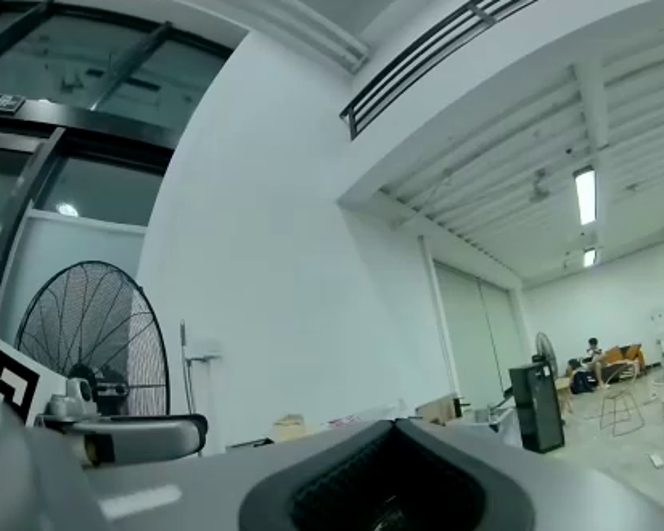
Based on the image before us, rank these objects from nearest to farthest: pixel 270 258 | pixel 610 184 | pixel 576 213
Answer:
pixel 270 258, pixel 610 184, pixel 576 213

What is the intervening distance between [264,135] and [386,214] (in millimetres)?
1220

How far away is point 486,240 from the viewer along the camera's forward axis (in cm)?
305.6

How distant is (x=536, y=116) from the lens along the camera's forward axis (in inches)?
51.73

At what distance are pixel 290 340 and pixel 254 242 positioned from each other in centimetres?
58.8

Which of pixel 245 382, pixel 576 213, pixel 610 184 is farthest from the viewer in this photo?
pixel 576 213

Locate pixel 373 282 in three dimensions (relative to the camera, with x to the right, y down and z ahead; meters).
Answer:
(0.319, 0.127, 1.869)

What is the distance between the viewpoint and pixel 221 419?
0.960m

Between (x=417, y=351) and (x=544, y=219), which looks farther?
(x=544, y=219)

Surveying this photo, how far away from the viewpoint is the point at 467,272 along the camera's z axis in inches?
133.78

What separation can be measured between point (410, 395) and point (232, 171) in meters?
1.973

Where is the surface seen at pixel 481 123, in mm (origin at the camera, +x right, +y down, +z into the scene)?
(1016, -1102, 1470)

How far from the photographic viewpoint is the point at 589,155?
4.338 feet

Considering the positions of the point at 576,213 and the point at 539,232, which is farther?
the point at 539,232

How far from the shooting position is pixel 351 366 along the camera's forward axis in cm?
143.8

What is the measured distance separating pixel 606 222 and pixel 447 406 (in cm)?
387.9

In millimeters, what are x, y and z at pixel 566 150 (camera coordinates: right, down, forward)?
(2003, -1172, 1483)

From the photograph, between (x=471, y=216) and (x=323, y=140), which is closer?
(x=323, y=140)

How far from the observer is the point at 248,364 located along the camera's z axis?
3.738 ft

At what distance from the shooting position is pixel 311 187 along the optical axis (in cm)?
189.1

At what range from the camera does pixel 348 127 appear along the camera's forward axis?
2.597m

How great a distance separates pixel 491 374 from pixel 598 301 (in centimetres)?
320.3

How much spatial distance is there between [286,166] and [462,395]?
9.219ft
